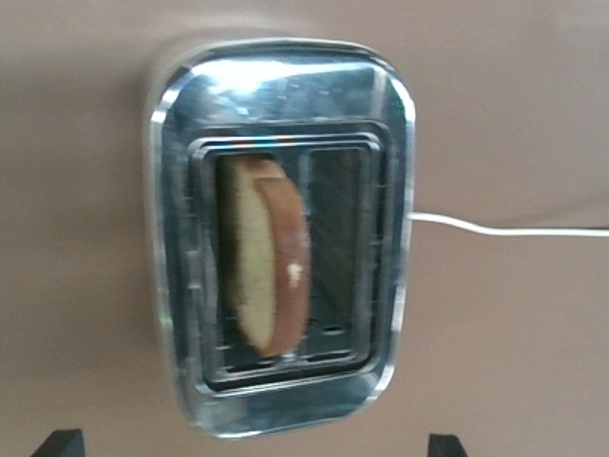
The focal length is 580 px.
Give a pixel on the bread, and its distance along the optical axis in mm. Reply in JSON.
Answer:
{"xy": [265, 256], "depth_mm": 298}

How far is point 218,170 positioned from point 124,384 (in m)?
0.308

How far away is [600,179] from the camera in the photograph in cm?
61.8

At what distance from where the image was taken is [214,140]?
1.024ft

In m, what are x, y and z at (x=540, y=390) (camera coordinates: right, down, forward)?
(0.283, 0.194, 0.695)

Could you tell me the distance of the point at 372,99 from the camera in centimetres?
32.8

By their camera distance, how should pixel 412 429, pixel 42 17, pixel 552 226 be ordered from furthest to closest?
1. pixel 412 429
2. pixel 552 226
3. pixel 42 17

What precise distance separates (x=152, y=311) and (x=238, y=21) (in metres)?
0.264

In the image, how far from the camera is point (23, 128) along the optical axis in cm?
45.1

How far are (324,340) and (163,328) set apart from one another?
11.2cm

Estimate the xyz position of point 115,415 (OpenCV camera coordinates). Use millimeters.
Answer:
(-181, 179, 552)

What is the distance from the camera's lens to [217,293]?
1.133ft

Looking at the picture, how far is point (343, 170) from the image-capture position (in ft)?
1.219

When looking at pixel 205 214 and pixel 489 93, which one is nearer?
pixel 205 214

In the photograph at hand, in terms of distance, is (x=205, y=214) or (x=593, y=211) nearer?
(x=205, y=214)

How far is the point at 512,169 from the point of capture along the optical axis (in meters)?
0.584

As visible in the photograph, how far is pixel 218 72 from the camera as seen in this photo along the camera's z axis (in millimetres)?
303

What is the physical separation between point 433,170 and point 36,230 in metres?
0.360
